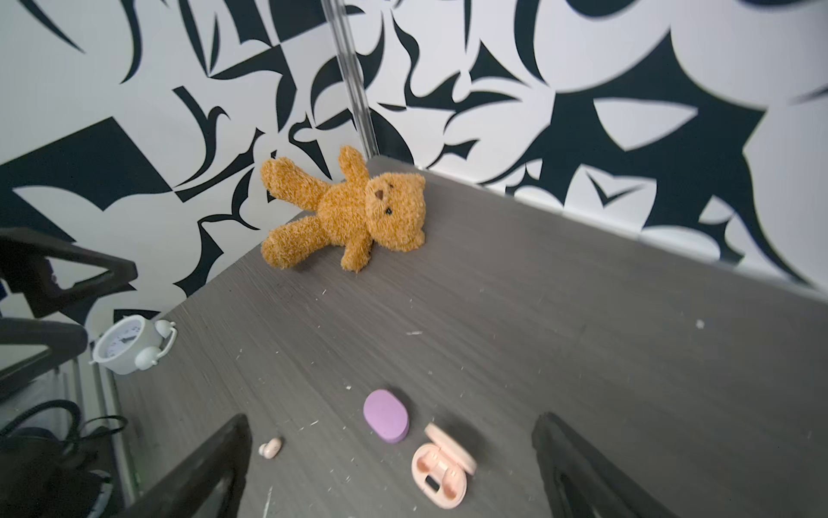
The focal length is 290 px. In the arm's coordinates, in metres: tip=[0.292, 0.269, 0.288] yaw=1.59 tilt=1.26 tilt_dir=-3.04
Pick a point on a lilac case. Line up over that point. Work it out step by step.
Lilac case: at (384, 411)
Going straight down, the gripper lands: below the image
Offset right in the image ≈ -0.074 m
Offset up in the image ≈ 0.095 m
Image right, in the arm's axes = (cos(yaw), sin(yaw)) = (cos(1.59), sin(1.59)) = (-0.019, 1.000)
Image up, in the arm's axes = (-sin(yaw), cos(yaw)) = (-1.000, -0.019)
Move = offset right × image right + offset up × image up = -0.074 × (-0.019, 1.000) + 0.095 × (-1.000, -0.019) = (-0.094, -0.076) m
Target = tip + move = (0.292, 0.269) + (-0.094, -0.076) = (0.198, 0.193) m
Length of the move = √((-0.094)² + (-0.076)²) = 0.121 m
Lined up to begin with (within 0.02 m)? 0.121 ≥ 0.02, so no
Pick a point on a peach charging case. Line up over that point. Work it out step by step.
Peach charging case: at (441, 465)
Going straight down, the gripper lands: below the image
Offset right in the image ≈ -0.013 m
Offset up in the image ≈ 0.042 m
Image right, in the arm's axes = (cos(yaw), sin(yaw)) = (cos(1.59), sin(1.59)) = (-0.019, 1.000)
Image up, in the arm's axes = (-sin(yaw), cos(yaw)) = (-1.000, -0.019)
Move = offset right × image right + offset up × image up = -0.013 × (-0.019, 1.000) + 0.042 × (-1.000, -0.019) = (-0.042, -0.014) m
Target = tip + move = (0.292, 0.269) + (-0.042, -0.014) = (0.250, 0.255) m
Length of the move = √((-0.042)² + (-0.014)²) = 0.044 m
Lined up to begin with (within 0.02 m)? 0.044 ≥ 0.02, so no
